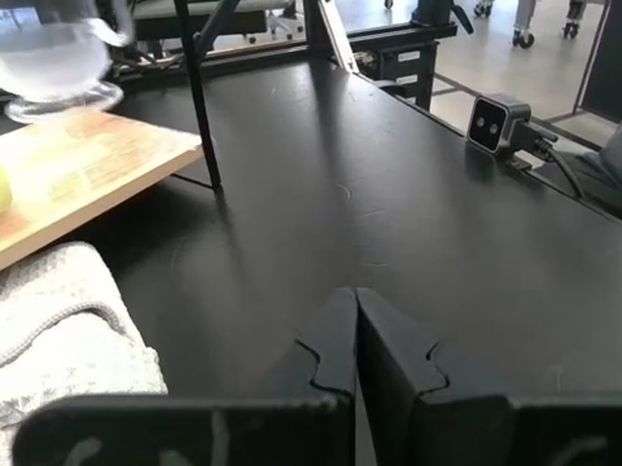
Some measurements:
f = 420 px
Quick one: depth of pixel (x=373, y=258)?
About 29.9 centimetres

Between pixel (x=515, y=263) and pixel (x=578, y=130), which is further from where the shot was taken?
Pixel (x=578, y=130)

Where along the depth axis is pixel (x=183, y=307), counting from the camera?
About 27.4 centimetres

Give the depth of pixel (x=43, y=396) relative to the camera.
About 17.6 centimetres

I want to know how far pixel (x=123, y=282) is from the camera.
About 29.6 centimetres

